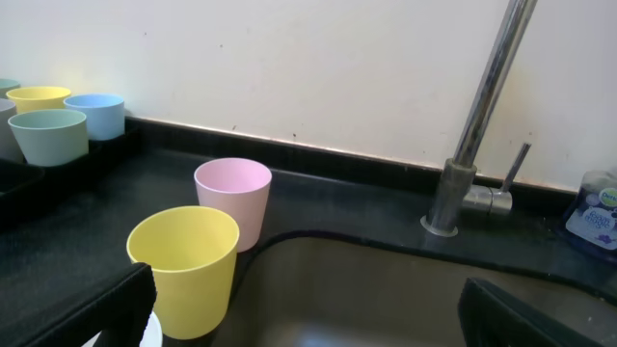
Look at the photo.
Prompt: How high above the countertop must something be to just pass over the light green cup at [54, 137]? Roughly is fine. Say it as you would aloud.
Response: Three inches.

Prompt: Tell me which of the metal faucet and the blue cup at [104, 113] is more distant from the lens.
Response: The blue cup.

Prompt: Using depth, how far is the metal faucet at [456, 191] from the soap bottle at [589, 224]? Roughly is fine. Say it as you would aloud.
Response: Seven inches.

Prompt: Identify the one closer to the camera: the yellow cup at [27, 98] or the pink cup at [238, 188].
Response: The pink cup.

